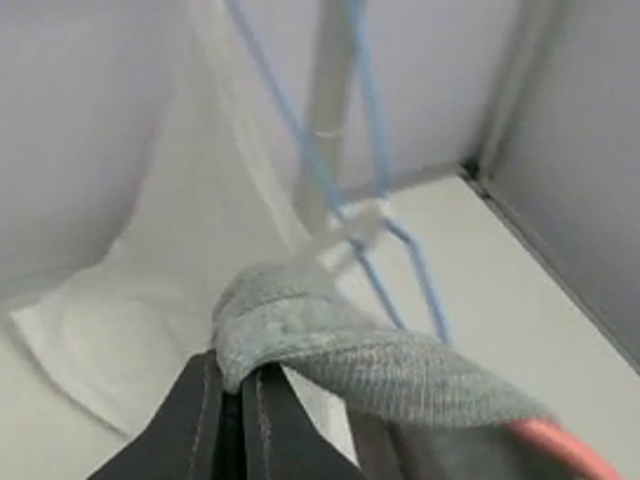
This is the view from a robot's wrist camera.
How far do you reckon the surface at <638, 130> is from the surface at <269, 24>?
A. 72 cm B. 49 cm C. 33 cm
C
Along the viewing direction, how far away is the surface at <269, 24>?
A. 111 cm B. 72 cm
B
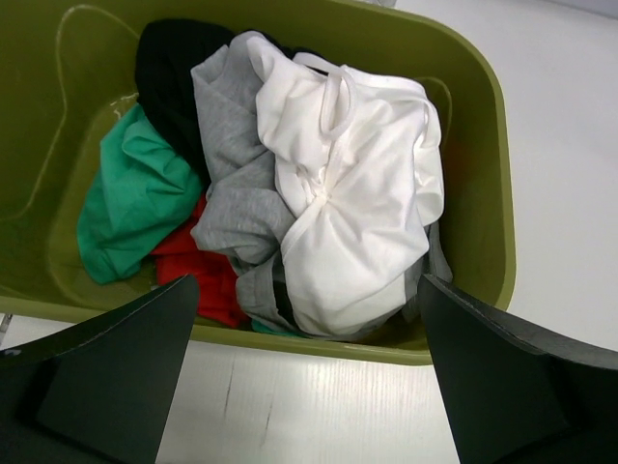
How far do you reckon the surface at <119, 157> is from the surface at <478, 410>?
A. 29 cm B. 42 cm C. 90 cm D. 62 cm
A
Along the viewing direction, how far away is the surface at <140, 218>?
A. 43 cm B. 29 cm
B
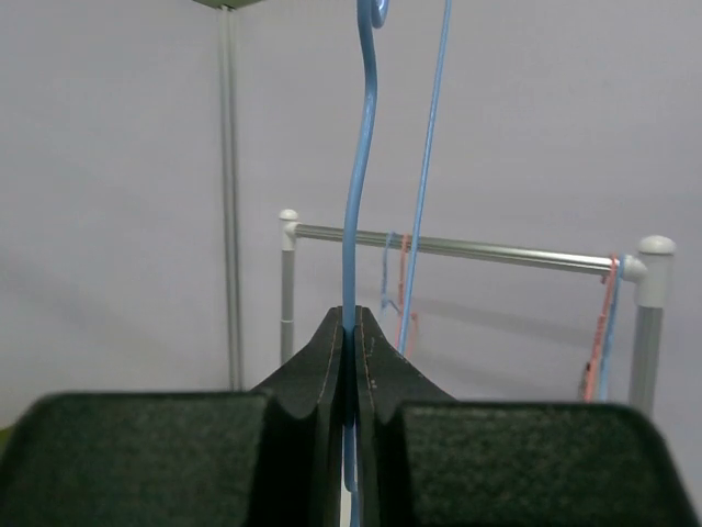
How far do you reckon the surface at <158, 255> is from the surface at <257, 272>?
A. 43 cm B. 22 cm C. 6 cm D. 11 cm
B
Along the viewing direction, how far away is the surface at <158, 255>?
A. 196 cm B. 91 cm
B
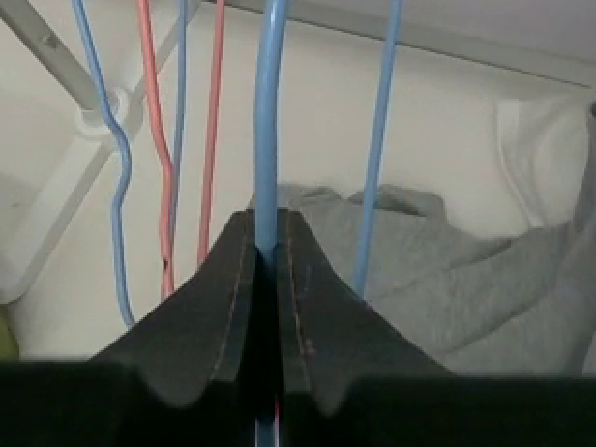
How far do you reckon the surface at <587, 391> is from the surface at <215, 256>?
A. 17 cm B. 35 cm C. 9 cm D. 72 cm
C
Along the viewing direction, how far away is the surface at <215, 256>?
A. 7 cm B. 3 cm C. 4 cm D. 12 cm
D
